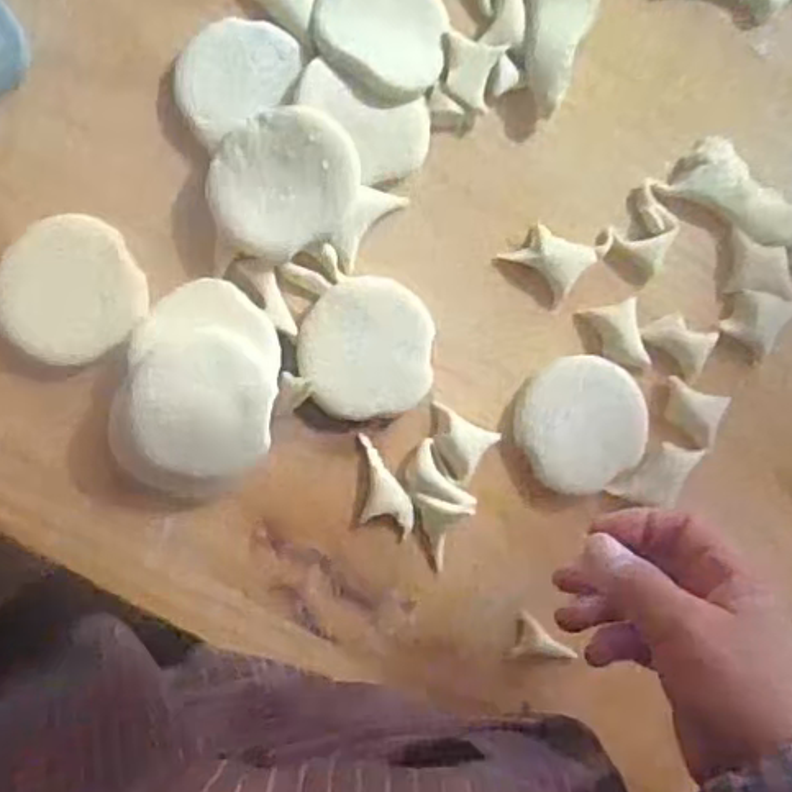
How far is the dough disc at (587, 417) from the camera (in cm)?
51.2
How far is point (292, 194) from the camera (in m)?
0.467
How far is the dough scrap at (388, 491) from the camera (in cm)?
50.5
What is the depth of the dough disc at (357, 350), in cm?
49.9
